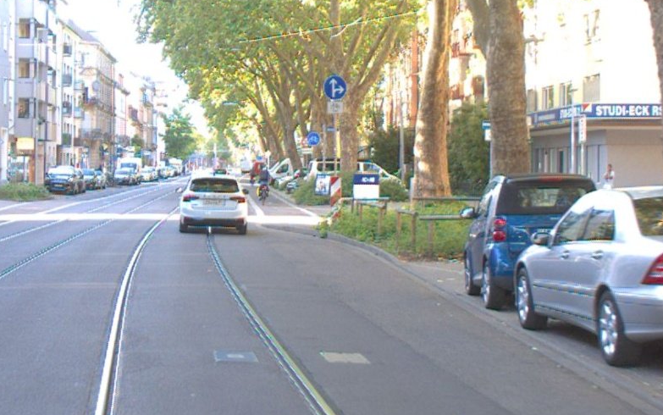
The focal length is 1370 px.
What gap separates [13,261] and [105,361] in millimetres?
12269

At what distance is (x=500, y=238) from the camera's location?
16.4 metres

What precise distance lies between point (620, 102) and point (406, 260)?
35514 mm

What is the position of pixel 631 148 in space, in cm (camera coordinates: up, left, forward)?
(243, -1285, 6009)

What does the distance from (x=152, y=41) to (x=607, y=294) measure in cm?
6456

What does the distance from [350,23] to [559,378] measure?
60482mm

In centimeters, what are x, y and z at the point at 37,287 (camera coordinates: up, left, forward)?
(-101, 387, 1784)

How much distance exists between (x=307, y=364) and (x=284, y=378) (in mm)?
747

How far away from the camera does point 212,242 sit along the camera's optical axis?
29.7 meters

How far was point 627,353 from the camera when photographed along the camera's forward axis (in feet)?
37.8

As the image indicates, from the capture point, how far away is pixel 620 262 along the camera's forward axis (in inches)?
457

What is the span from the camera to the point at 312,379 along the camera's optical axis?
10.4 metres

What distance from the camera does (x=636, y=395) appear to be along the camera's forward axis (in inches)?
405

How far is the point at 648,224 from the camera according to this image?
11.0 m

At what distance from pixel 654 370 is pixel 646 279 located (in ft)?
2.38

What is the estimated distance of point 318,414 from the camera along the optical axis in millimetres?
8820

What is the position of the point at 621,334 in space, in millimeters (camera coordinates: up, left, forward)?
(-1008, -2398, 11642)

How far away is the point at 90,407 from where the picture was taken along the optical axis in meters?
8.93
